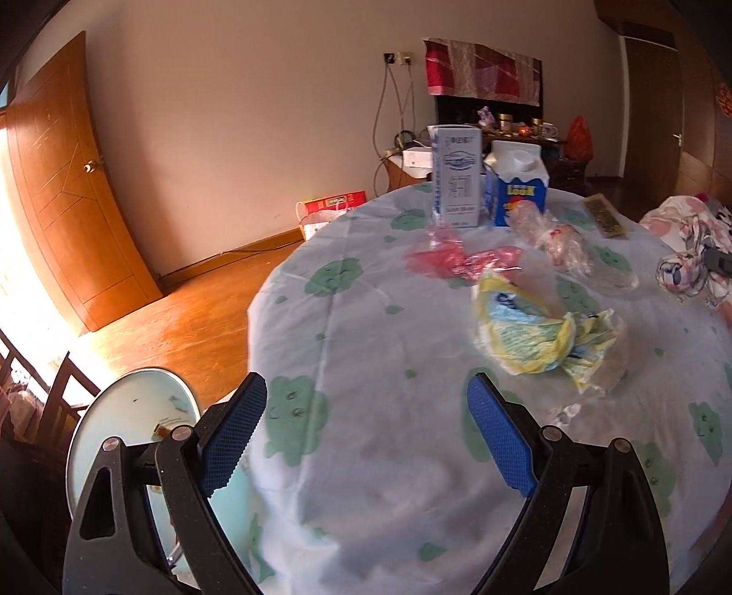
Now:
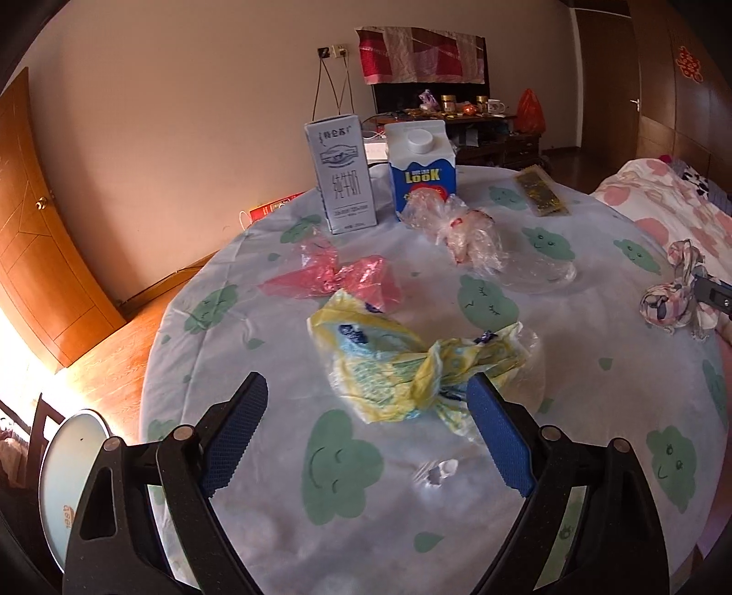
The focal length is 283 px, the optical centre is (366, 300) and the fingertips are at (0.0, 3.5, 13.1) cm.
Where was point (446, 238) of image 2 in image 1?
[545, 244]
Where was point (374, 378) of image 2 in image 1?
[520, 339]
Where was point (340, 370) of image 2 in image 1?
[487, 333]
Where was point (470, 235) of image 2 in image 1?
[567, 244]
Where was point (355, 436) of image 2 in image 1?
[501, 388]
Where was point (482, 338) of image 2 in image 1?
[591, 315]
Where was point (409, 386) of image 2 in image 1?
[553, 343]
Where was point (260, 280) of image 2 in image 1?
[382, 257]
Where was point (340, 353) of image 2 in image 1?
[487, 319]
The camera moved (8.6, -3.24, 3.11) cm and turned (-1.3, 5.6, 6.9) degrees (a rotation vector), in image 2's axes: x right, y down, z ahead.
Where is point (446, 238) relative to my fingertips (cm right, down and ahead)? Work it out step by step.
Match in image 1: (545, 244)
Lens distortion: too large to triangulate
Depth ≈ 23.6 cm
Right of the camera ≈ 7.0 cm
Down from the camera ≈ -5.4 cm
From the fingertips = (right, down, depth) - fingertips = (7.0, -5.4, 23.6) - (0.0, 3.5, 13.1) = (7.0, -8.9, 10.5) cm
Between the fingers? no
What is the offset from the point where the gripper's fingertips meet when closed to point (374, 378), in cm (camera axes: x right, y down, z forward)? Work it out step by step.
Match in image 1: (520, 339)
Lens distortion: too large to triangulate
Depth ≈ 14.4 cm
Right of the camera = (x - centre x) × depth / focal length = (374 - 366) × 14.4 / 283 = 0.4 cm
Down from the camera = (y - centre y) × depth / focal length = (378 - 300) × 14.4 / 283 = 4.0 cm
From the fingertips = (right, down, depth) - fingertips = (0.4, 4.0, 14.4) - (0.0, 3.5, 13.1) = (0.4, 0.5, 1.3) cm
Between the fingers? maybe
